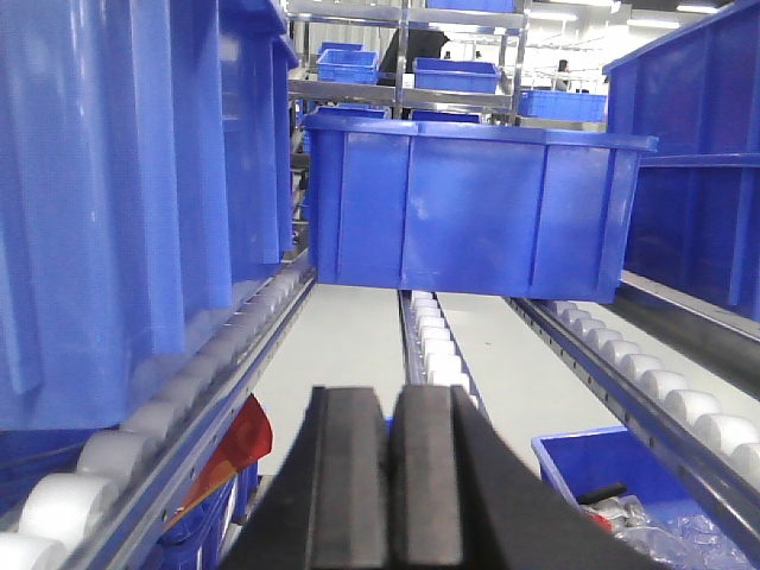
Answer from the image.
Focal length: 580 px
Could you tell me the width of the blue bin seen at x=476, y=208?
about 170 millimetres
What would the blue bin seen at x=476, y=208 measure tip to tip?
about 333 millimetres
